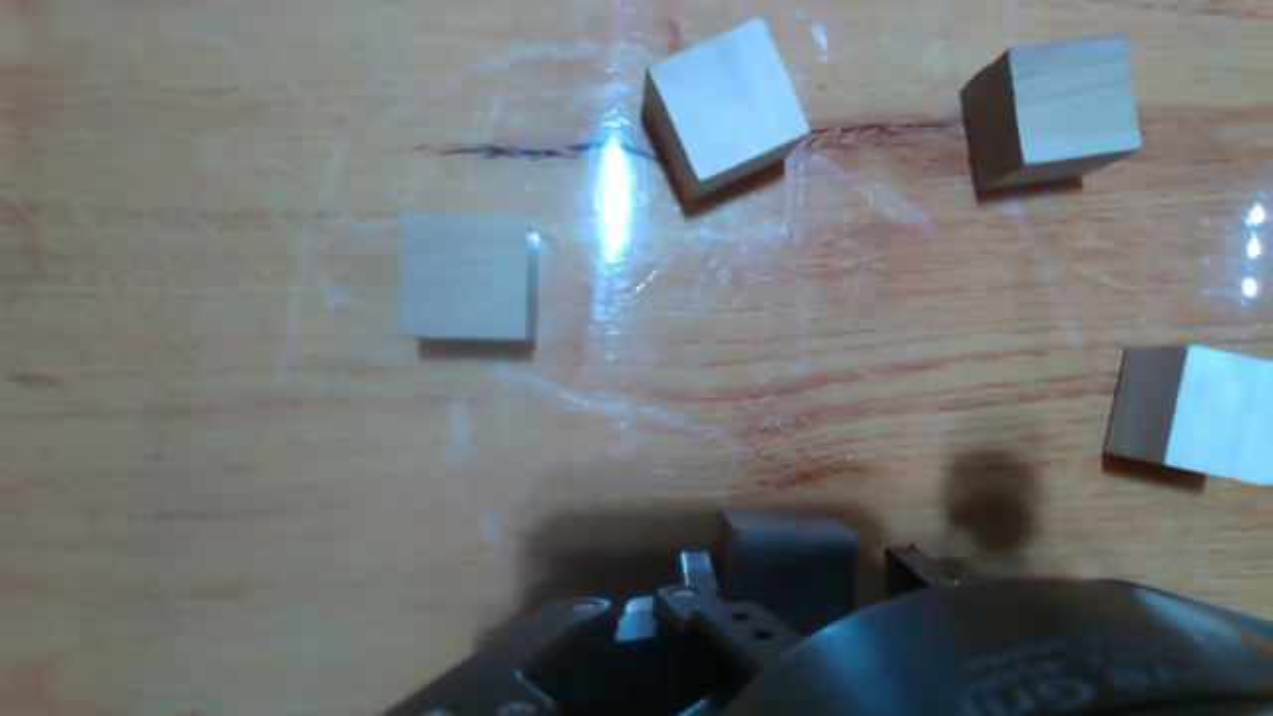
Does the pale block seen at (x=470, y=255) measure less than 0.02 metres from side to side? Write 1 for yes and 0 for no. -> 0
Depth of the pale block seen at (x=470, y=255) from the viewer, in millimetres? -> 210 millimetres
